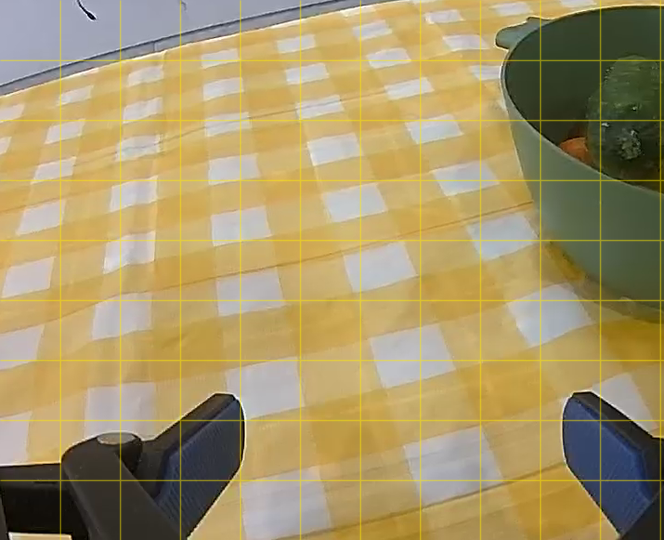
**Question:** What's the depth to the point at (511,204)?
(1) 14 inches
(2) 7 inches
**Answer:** 1

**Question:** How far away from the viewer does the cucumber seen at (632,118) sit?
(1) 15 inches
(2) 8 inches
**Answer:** 2

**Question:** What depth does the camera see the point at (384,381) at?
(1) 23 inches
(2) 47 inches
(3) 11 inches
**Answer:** 3

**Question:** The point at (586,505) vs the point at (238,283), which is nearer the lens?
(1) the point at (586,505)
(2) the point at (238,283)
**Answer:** 1

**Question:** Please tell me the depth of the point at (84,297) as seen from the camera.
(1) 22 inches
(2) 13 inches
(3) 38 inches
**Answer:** 2

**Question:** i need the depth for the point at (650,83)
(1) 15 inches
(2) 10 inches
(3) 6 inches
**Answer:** 2

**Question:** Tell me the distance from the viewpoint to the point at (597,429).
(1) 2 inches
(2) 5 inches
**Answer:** 2

